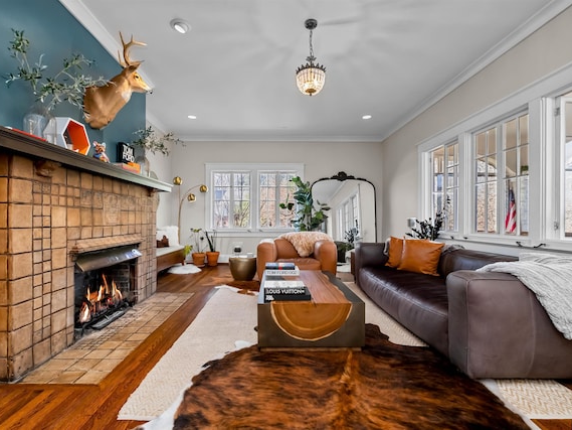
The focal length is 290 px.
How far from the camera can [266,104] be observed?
4504mm

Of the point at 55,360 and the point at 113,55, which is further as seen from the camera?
the point at 113,55

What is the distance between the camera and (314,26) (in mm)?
2654

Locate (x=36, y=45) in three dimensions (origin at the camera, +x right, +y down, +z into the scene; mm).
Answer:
(-1760, -1191, 2012)

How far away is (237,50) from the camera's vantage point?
3.07 metres

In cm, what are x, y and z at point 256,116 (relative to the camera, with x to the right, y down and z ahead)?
(-50, -169, 501)

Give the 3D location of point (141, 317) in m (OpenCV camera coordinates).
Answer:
(-1.34, 0.95, 2.67)

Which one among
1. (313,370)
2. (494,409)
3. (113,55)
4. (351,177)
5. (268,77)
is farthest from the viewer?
(351,177)

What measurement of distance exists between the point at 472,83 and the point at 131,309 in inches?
179

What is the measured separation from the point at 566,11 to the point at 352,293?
9.16ft

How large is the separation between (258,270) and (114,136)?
230 cm

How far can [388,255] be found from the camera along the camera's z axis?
3.53 m

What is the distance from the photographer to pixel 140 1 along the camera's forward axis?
2.35 meters

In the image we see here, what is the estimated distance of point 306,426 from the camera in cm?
126

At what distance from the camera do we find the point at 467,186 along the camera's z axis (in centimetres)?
375

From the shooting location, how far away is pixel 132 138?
11.0ft

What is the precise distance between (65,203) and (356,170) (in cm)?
540

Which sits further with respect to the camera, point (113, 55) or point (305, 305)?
point (113, 55)

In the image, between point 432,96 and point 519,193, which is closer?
point 519,193

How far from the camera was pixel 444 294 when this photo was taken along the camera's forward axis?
2205 millimetres

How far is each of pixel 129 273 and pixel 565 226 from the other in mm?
4093

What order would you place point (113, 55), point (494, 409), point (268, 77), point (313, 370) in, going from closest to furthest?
1. point (494, 409)
2. point (313, 370)
3. point (113, 55)
4. point (268, 77)

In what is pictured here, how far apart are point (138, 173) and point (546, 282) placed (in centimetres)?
321
